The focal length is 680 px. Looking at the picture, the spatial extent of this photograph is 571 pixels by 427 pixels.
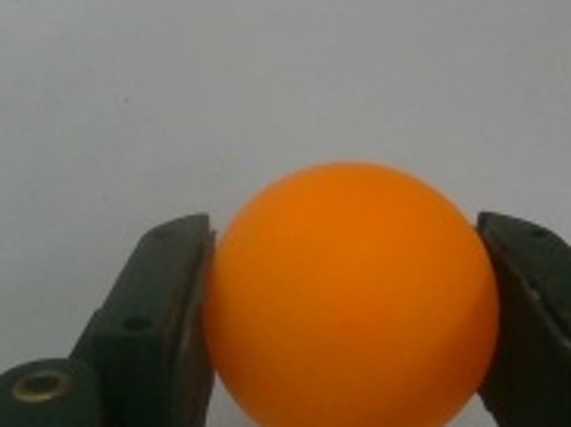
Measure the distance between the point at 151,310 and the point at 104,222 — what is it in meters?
0.09

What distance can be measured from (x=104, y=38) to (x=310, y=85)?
0.195ft

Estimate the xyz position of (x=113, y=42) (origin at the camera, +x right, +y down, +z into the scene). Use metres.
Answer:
(-0.048, -0.048, 0.191)

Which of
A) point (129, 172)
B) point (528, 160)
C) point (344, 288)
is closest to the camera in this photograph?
point (344, 288)

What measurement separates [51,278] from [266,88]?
8.0cm

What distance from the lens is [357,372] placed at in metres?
0.07

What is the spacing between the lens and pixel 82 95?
17.9cm

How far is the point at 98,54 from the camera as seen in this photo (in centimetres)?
18.8

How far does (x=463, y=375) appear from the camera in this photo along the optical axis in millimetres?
74

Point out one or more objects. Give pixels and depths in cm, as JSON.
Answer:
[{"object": "smooth orange ball", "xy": [351, 307], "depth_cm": 6.7}]

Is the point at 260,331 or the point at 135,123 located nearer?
the point at 260,331

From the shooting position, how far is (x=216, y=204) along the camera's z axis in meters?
0.17

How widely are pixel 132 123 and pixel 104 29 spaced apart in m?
0.04

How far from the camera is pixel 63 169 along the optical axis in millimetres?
166

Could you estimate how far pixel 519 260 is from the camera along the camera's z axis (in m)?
0.08

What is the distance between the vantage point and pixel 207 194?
169mm

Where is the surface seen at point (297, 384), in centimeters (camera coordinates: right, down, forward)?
(0.1, 1.8, 7.0)

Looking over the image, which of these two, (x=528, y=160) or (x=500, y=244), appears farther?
(x=528, y=160)
